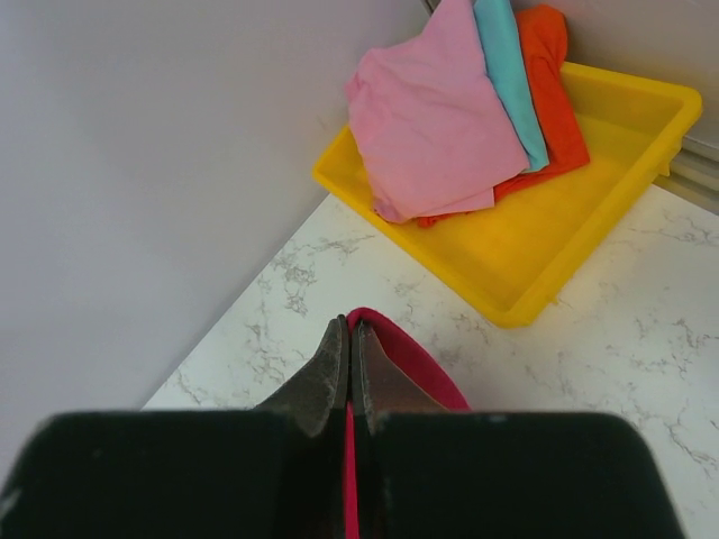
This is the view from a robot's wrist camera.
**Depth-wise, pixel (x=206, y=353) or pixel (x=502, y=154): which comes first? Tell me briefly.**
Should be pixel (x=502, y=154).

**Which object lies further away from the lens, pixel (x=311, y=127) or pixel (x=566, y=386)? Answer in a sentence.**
It's pixel (x=311, y=127).

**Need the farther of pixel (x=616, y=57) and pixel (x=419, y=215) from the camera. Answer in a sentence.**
That would be pixel (x=419, y=215).

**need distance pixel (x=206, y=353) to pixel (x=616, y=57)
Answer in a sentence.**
It comes to 65.8 cm.

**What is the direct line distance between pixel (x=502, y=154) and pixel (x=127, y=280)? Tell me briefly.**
Best guess: 51.3 cm.

